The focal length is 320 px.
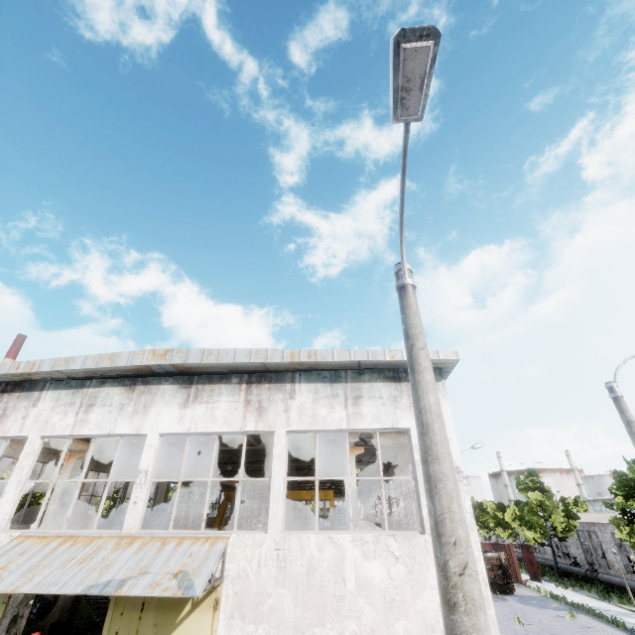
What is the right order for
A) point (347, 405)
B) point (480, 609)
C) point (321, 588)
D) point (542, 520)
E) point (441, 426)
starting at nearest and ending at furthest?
point (480, 609), point (441, 426), point (321, 588), point (347, 405), point (542, 520)

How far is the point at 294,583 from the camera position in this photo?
25.7 ft

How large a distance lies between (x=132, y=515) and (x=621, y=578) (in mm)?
37359

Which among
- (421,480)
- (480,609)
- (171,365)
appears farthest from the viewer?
(171,365)

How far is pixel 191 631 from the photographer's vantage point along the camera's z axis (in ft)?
24.7

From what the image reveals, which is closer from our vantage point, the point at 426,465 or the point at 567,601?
the point at 426,465

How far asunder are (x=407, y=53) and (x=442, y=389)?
8.83m

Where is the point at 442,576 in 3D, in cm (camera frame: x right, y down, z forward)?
(110, 228, 279)

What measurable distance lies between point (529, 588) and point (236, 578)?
34.4 meters

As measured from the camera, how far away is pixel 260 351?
1055 cm

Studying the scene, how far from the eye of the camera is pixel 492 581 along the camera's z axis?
2781 centimetres

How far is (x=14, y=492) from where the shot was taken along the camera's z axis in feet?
31.4

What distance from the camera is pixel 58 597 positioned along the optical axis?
53.0 feet

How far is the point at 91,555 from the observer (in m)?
7.94

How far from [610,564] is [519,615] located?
17.8 meters

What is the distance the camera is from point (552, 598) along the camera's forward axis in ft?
82.9

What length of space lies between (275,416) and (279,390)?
0.84 meters

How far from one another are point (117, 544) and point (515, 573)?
126ft

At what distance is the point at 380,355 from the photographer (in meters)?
10.1

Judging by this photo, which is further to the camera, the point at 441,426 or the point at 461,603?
the point at 441,426

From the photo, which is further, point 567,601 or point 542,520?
point 542,520

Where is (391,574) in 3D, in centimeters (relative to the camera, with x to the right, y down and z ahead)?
(180, 627, 773)

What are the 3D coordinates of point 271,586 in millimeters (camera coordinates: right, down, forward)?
(-1138, 6645, 7832)
